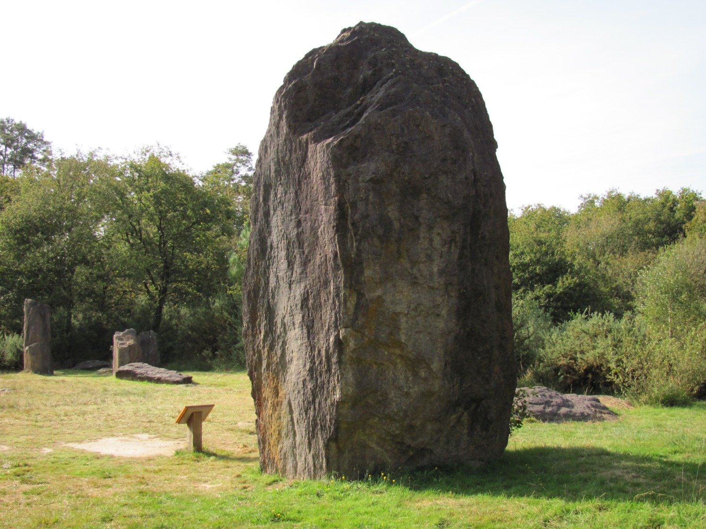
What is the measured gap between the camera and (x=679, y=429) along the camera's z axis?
9.24 m

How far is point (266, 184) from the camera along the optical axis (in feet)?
24.3

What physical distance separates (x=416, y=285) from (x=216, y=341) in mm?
21417

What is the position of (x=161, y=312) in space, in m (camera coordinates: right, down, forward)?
(-9.17, 2.29, 28.97)

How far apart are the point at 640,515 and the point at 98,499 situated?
494cm

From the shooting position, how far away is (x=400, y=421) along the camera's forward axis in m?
6.09

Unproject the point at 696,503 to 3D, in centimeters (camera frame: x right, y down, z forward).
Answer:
(269, 188, 475)

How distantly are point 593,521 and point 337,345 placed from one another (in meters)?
2.72

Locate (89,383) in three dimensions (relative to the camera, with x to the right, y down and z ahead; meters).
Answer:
(-7.64, 3.45, 17.56)

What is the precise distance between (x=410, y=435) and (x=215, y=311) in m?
21.3

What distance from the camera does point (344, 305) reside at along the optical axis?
600 cm

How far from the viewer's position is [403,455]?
6.22 metres

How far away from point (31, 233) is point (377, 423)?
25.5 m

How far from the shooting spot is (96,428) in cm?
1034

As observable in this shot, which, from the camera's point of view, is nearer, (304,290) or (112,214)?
(304,290)

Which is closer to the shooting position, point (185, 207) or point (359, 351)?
point (359, 351)

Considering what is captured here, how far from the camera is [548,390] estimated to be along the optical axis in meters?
11.9

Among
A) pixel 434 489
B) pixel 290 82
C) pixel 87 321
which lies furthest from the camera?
pixel 87 321

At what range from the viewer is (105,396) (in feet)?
47.0

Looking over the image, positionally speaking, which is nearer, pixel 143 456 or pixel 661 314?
pixel 143 456

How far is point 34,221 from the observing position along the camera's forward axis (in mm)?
26766

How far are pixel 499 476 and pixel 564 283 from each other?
53.6ft

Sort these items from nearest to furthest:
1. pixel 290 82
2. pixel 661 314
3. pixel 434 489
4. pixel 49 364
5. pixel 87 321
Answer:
pixel 434 489 < pixel 290 82 < pixel 661 314 < pixel 49 364 < pixel 87 321
